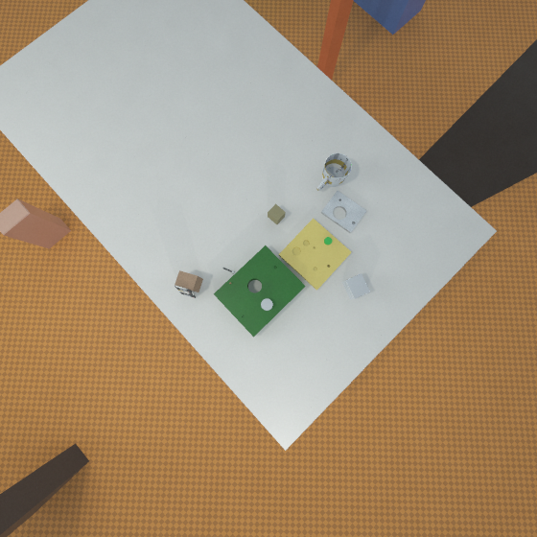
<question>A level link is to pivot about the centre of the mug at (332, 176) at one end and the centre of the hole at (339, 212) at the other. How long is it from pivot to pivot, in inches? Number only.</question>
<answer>4.8</answer>
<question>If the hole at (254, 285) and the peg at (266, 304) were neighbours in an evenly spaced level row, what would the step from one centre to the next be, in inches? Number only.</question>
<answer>2.5</answer>
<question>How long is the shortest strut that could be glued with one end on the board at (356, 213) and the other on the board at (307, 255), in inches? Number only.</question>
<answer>1.3</answer>
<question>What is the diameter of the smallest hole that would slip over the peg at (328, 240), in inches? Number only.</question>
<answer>0.9</answer>
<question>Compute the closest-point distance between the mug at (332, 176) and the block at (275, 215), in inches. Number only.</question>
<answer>4.7</answer>
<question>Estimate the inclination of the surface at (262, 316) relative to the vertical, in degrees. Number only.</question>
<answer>90</answer>
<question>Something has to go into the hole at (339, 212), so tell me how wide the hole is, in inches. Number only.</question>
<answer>1.7</answer>
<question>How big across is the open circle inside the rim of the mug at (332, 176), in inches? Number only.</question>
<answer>3.0</answer>
